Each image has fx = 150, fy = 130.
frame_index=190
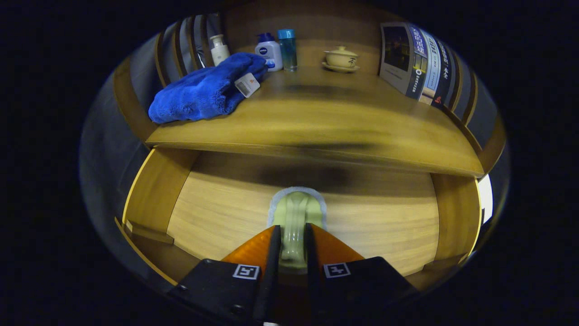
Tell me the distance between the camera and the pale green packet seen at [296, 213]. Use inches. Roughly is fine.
6in
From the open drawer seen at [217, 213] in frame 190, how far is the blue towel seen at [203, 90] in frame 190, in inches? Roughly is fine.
8in
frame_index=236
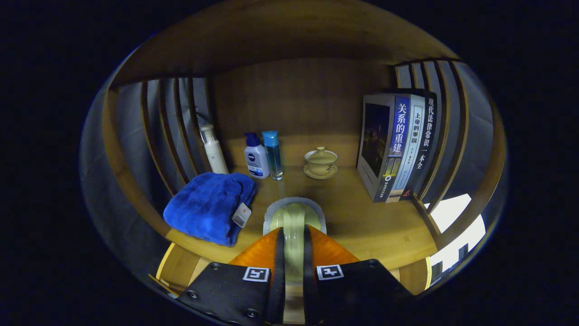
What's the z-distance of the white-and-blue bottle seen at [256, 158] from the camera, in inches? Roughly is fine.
15in
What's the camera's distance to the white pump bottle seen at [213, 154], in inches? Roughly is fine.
15in
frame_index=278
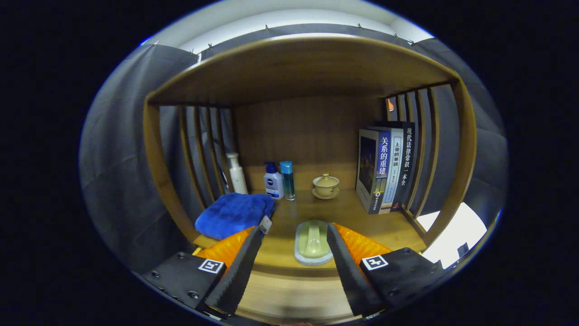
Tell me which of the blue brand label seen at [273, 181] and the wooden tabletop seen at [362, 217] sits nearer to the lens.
The wooden tabletop
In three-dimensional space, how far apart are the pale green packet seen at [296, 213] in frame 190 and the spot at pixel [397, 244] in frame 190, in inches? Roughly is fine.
6in
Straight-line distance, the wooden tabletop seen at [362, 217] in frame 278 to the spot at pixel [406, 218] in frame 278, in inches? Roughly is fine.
5in
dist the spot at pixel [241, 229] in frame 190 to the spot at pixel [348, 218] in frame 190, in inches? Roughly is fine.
6in
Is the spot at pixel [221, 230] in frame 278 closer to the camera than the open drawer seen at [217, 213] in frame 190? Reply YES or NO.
NO
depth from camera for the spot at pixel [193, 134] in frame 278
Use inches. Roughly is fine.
13in
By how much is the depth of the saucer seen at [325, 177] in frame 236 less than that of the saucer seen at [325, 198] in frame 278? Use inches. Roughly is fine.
3in
